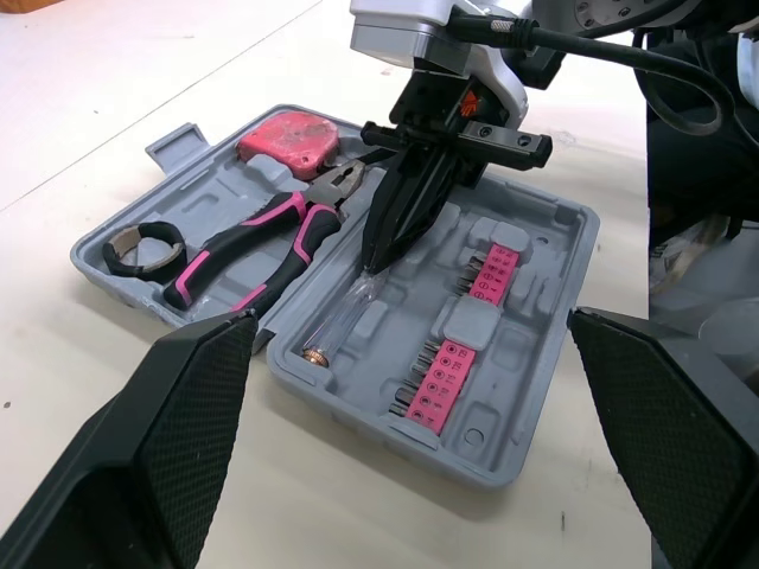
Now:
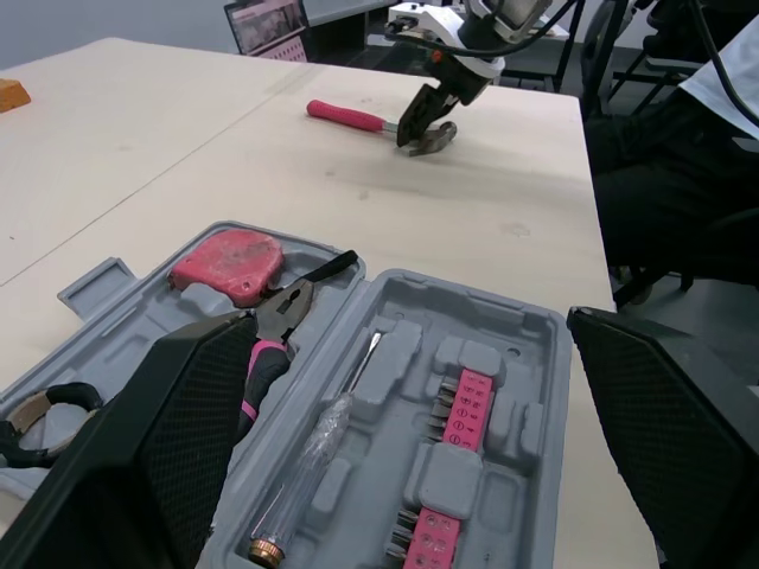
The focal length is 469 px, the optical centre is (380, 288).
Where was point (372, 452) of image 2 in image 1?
[407, 301]
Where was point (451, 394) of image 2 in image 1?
[480, 263]
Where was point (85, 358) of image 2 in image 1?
[168, 205]
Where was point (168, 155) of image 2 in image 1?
[233, 45]
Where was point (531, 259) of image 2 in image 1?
[573, 164]
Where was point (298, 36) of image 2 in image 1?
out of view
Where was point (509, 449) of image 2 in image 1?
[525, 310]
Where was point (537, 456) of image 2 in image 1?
[549, 315]
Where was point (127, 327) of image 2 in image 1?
[201, 186]
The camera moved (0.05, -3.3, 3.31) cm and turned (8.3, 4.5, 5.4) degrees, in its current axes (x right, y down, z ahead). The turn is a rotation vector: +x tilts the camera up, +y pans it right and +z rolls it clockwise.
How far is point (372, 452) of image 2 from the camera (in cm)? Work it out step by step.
In image 1: (407, 301)
Lens distortion: small
Corrected for the turn = (407, 301) rotated by (-8.3, -4.5, -5.4) degrees = (375, 369)
Shift in y = 369 - 452 = -83 px
Pixels from centre = 369 - 288 = 81 px
Depth = (focal length * move down - pixels from centre * move ahead) / shift = (469 * (-3.3) - 81 * 3.31) / (-83) = (-1547.7 - 268.11) / (-83) = -1815.81 / (-83) = 21.9 cm
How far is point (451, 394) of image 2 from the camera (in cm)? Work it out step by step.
In image 1: (480, 263)
Lens distortion: small
Corrected for the turn = (480, 263) rotated by (-8.3, -4.5, -5.4) degrees = (443, 323)
Shift in y = 323 - 394 = -71 px
Pixels from centre = 323 - 288 = 35 px
Depth = (focal length * move down - pixels from centre * move ahead) / shift = (469 * (-3.3) - 35 * 3.31) / (-71) = (-1547.7 - 115.85) / (-71) = -1663.55 / (-71) = 23.4 cm
